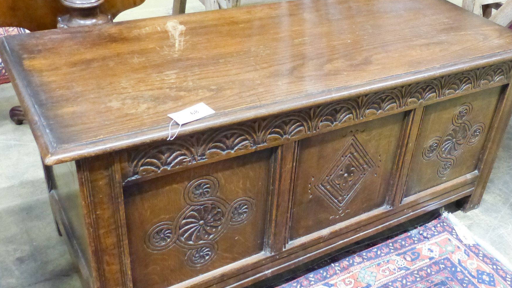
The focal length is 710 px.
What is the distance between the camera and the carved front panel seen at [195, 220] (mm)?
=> Approx. 1496 millimetres.
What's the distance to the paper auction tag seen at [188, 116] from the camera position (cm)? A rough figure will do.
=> Approx. 134 centimetres.
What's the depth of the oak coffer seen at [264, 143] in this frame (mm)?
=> Approx. 1457 millimetres.
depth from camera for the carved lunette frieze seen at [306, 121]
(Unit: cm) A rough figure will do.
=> Approx. 149 centimetres.
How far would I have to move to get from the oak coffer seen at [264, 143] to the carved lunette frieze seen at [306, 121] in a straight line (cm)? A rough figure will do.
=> Approx. 10 centimetres.
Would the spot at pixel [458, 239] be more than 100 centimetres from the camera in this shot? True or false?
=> True.
